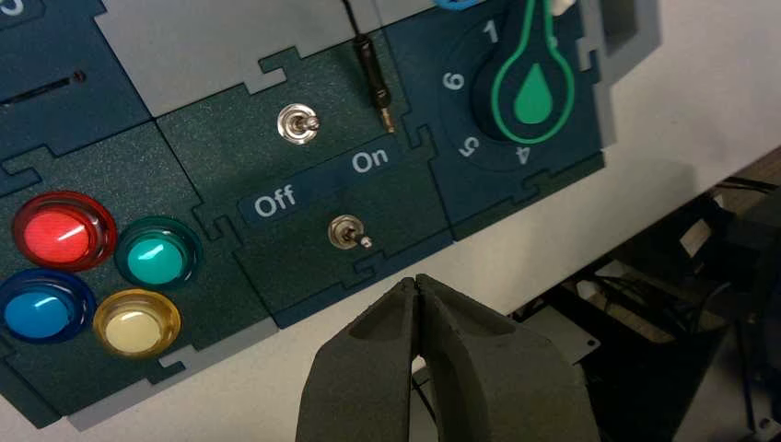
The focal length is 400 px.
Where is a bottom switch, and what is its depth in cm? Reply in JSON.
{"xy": [349, 231], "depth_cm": 19.0}
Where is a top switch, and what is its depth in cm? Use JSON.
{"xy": [298, 123], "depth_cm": 17.0}
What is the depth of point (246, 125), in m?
0.17
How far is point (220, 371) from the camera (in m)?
0.29
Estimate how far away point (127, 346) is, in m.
0.17
